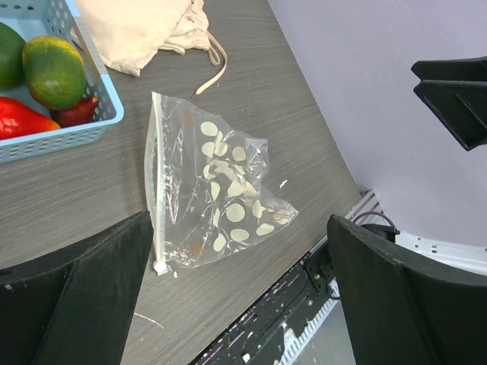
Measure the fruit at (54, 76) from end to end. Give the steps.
True size ≈ 8.3 cm
Endpoints: (48, 36), (60, 109)
Size in pixels = √((60 − 48)² + (109 − 36)²) = 74 px
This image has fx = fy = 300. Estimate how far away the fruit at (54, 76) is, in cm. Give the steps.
Depth = focal length × true size ÷ size in pixels = 300 × 8.3 ÷ 74 = 33.6 cm
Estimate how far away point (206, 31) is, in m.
0.61
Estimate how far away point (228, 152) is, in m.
0.53
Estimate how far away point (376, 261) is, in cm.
9.4
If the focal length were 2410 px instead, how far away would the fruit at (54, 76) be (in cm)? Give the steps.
Depth = focal length × true size ÷ size in pixels = 2410 × 8.3 ÷ 74 = 270.3 cm
